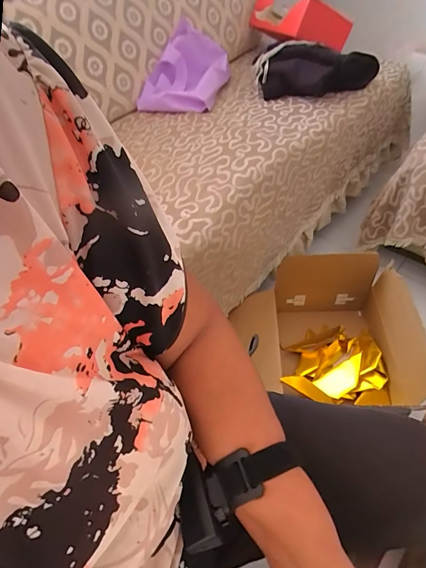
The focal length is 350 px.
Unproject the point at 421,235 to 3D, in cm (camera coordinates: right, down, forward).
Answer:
(55.5, -12.8, 93.1)

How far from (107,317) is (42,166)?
97 mm

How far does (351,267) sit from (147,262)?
2.451 ft

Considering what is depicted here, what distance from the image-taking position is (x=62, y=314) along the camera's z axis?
0.654 feet

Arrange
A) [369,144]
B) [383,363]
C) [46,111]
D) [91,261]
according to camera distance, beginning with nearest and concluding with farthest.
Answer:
[46,111], [91,261], [383,363], [369,144]

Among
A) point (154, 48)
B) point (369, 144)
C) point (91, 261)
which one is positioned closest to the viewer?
point (91, 261)

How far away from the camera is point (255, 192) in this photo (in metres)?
0.77

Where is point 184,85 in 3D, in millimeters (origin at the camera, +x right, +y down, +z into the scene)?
(-85, -588, 1040)

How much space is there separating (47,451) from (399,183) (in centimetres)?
95.8

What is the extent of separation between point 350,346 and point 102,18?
1.05 meters

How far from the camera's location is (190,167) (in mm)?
804

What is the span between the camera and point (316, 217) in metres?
1.05

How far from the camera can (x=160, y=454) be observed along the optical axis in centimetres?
24.7

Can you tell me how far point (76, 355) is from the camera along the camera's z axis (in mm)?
216

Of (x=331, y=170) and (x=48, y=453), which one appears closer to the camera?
(x=48, y=453)

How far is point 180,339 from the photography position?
0.32m

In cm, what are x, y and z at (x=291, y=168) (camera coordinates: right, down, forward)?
(18.9, -27.9, 84.6)

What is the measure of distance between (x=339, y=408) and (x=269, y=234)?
1.745 ft

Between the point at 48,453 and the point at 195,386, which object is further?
the point at 195,386

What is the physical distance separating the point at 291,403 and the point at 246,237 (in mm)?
429

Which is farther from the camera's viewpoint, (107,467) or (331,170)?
(331,170)

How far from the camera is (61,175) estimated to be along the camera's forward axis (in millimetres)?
189

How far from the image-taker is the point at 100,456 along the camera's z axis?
0.711 feet
